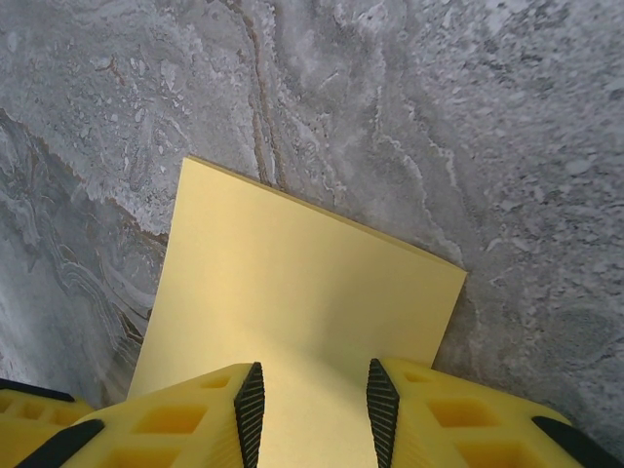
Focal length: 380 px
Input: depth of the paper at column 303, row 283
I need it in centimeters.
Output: 10.4 cm
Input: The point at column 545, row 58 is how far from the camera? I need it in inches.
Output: 2.9 in
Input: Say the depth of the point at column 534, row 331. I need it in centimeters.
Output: 7.7 cm
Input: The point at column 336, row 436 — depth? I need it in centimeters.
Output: 10.2 cm
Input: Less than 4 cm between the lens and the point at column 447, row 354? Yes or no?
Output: no
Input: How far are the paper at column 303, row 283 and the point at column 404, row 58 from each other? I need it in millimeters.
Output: 61 mm
